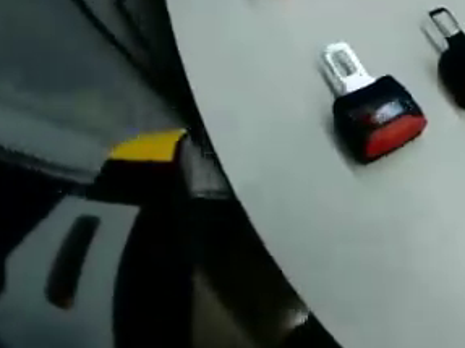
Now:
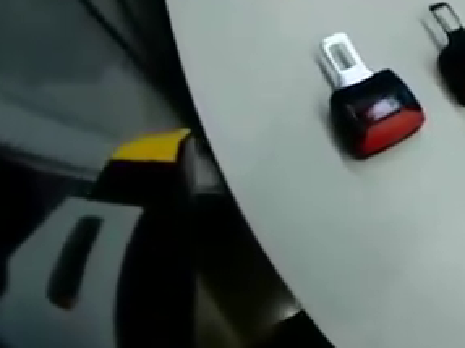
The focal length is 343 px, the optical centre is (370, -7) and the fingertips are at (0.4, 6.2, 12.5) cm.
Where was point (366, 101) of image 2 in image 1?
[369, 107]
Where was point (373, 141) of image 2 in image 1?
[376, 146]
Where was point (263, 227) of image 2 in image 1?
[269, 231]
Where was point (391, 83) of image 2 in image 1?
[392, 88]
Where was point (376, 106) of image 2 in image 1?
[378, 111]
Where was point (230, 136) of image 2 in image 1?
[235, 144]
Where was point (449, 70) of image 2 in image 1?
[449, 74]
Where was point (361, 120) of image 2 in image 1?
[364, 126]
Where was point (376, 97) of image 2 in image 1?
[378, 103]
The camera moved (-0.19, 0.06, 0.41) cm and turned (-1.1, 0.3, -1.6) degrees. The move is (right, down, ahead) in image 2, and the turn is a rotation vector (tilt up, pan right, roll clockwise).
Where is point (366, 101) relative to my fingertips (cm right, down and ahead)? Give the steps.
Same point in image 1: (369, 107)
Lens distortion: small
Without the rotation = (369, 107) rotated by (1.1, -0.3, 1.6) degrees = (364, 100)
Disparity in x = 364 - 366 = -2 px, too small to triangulate
Depth ≈ 20.2 cm
Right of the camera ≈ -0.2 cm
Down from the camera ≈ 6.6 cm
Offset = (right, down, depth) - fingertips = (-0.2, 6.6, 20.2) - (0.4, 6.2, 12.5) = (-0.6, 0.4, 7.7) cm
Would the fingertips close on that exact spot? no
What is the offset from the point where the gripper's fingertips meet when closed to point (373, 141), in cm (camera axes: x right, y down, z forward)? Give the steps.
Same point in image 1: (376, 146)
Lens distortion: too large to triangulate
Depth ≈ 19.2 cm
Right of the camera ≈ 0.2 cm
Down from the camera ≈ 8.9 cm
Offset = (right, down, depth) - fingertips = (0.2, 8.9, 19.2) - (0.4, 6.2, 12.5) = (-0.2, 2.7, 6.7) cm
Would the fingertips close on that exact spot? no
